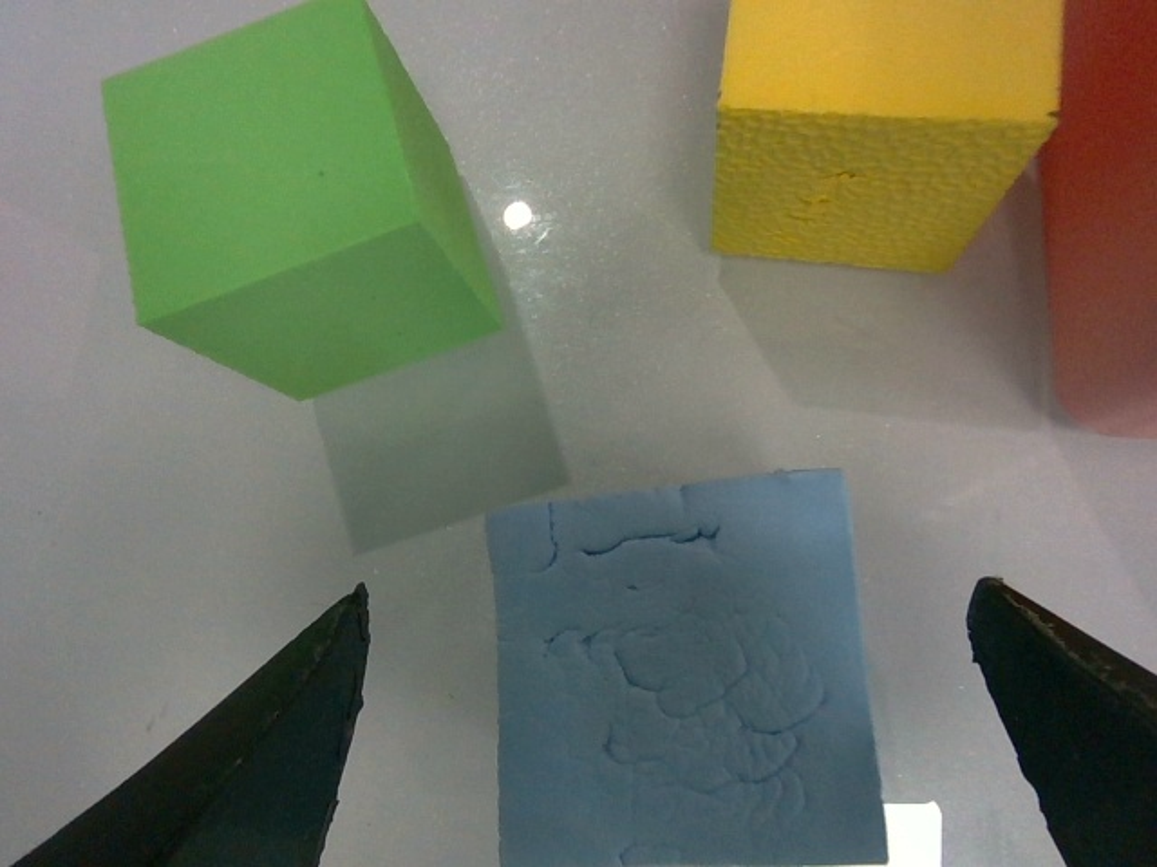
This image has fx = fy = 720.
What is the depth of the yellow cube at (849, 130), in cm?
13.1
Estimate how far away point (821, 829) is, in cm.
10.3
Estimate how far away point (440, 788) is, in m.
0.185
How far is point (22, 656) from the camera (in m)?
0.210
